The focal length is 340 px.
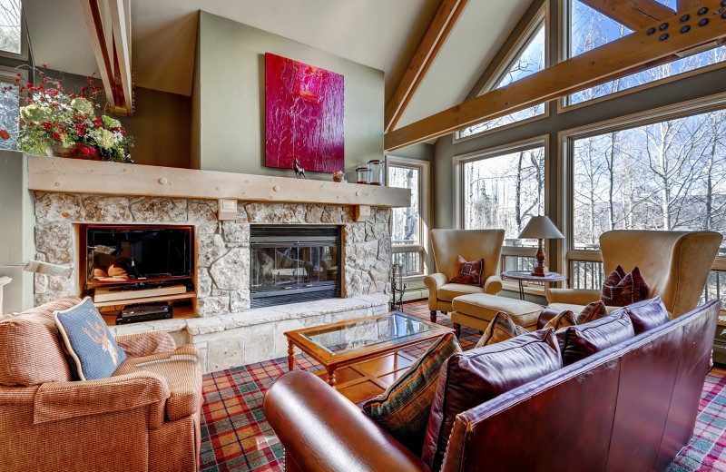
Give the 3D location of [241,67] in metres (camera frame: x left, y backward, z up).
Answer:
(1.13, -3.12, 1.57)

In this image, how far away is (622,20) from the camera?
2945 millimetres

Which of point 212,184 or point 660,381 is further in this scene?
point 212,184

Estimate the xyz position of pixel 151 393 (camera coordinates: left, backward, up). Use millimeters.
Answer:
(880, -1394, -654)

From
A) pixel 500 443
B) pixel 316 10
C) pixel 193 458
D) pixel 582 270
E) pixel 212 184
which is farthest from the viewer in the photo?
pixel 582 270

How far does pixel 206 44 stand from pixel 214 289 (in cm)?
215

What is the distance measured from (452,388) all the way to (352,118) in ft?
11.4

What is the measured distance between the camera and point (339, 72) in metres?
3.74

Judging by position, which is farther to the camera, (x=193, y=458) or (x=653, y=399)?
(x=193, y=458)

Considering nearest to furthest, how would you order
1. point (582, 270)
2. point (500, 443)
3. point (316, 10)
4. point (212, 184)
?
point (500, 443), point (212, 184), point (316, 10), point (582, 270)

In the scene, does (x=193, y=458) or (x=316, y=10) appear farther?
(x=316, y=10)

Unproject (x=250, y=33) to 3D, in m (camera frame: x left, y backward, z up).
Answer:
(1.06, -3.18, 1.92)

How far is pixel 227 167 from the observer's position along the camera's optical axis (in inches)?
119

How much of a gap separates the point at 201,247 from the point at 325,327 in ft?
4.21

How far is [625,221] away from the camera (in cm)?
360

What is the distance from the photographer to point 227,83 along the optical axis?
3041mm

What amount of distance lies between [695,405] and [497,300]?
1.59 meters

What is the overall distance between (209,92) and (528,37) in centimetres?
403

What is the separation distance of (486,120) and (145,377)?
3448mm

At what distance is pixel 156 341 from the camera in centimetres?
204

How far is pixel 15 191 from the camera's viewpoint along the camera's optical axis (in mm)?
2164

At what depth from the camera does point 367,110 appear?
394cm

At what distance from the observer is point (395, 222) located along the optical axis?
524 cm
